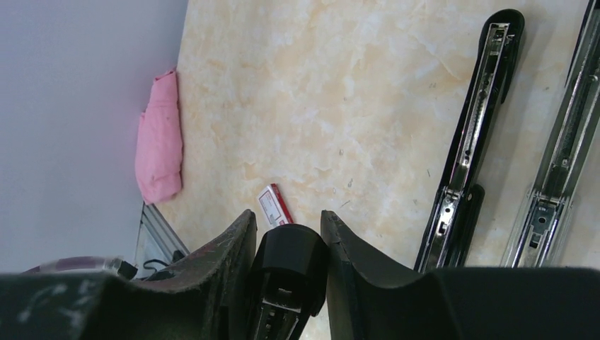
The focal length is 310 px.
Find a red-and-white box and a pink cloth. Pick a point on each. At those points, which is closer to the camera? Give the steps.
Red-and-white box: pixel (274, 207), depth ≈ 43.0 cm
Pink cloth: pixel (159, 152), depth ≈ 61.9 cm
Comparison: 43.0 < 61.9
Answer: red-and-white box
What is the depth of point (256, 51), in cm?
46.9
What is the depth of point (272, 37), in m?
0.443
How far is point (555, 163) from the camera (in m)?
0.209
